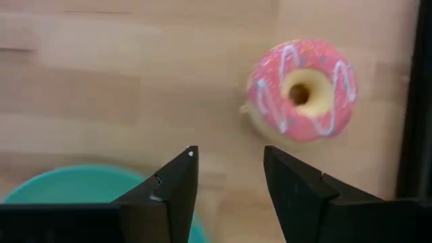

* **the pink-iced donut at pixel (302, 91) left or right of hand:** right
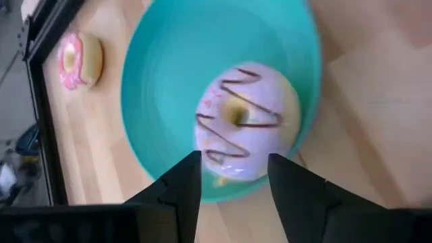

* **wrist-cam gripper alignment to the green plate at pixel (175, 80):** left: 0.054m, up: 0.021m
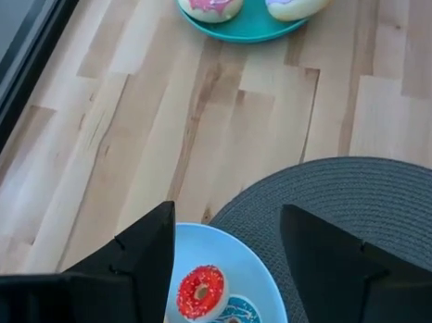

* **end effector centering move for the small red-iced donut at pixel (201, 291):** left: 0.013m, down: 0.136m
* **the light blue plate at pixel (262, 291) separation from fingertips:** 0.186m
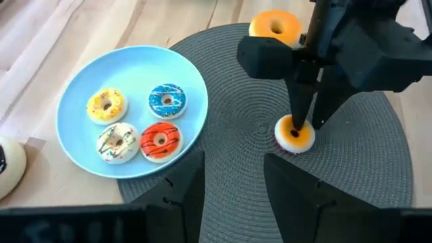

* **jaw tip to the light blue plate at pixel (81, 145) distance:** 0.224m
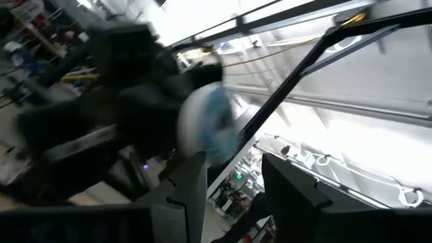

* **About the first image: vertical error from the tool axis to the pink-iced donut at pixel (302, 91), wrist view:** up: 0.017m
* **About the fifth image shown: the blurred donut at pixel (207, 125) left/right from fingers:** left: 0.016m
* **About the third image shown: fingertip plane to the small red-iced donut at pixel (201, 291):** 0.109m
